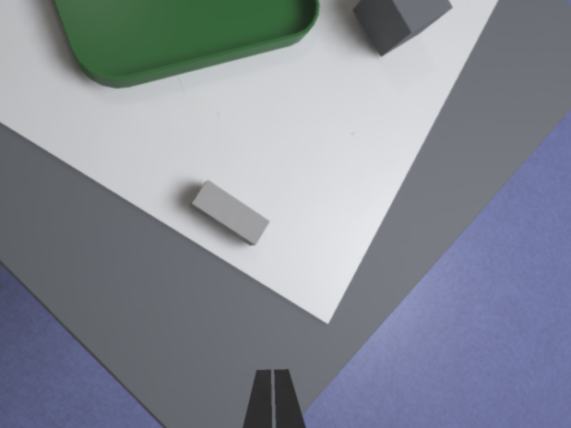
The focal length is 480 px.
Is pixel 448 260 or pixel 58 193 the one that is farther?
pixel 448 260

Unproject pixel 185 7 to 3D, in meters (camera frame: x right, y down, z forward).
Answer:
(-0.077, -0.160, 0.369)

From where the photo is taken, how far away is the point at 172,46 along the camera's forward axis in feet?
1.191

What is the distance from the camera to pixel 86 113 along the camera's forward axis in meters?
0.341

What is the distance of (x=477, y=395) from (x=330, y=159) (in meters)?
0.996

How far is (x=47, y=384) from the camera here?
87.6 centimetres

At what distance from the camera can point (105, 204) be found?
34.1 cm

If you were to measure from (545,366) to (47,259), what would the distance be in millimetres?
1273

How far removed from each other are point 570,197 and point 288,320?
3.965 ft

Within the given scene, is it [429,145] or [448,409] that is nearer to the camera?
[429,145]

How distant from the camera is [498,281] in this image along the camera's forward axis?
1.214 metres

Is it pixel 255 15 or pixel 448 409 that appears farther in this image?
pixel 448 409

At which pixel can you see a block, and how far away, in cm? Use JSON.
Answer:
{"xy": [230, 213], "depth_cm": 35.0}

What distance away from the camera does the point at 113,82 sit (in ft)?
1.109

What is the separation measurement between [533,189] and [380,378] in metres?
0.639

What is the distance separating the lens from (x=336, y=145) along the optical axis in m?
0.402

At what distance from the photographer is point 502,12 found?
47.3 cm

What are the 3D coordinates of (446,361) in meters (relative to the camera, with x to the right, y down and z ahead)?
(0.378, 0.347, 1.146)
